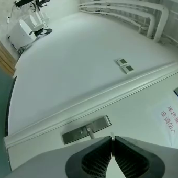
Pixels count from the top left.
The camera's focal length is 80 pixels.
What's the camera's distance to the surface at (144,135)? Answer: The camera is separated from the surface at (144,135) by 34.4 centimeters.
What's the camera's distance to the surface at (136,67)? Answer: The camera is separated from the surface at (136,67) by 62.7 centimeters.
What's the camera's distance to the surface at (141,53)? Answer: The camera is separated from the surface at (141,53) by 73.3 centimeters.
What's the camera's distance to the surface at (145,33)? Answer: The camera is separated from the surface at (145,33) by 97.3 centimeters.
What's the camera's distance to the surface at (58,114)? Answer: The camera is separated from the surface at (58,114) by 56.0 centimeters.
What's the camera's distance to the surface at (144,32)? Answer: The camera is separated from the surface at (144,32) by 98.5 centimeters.
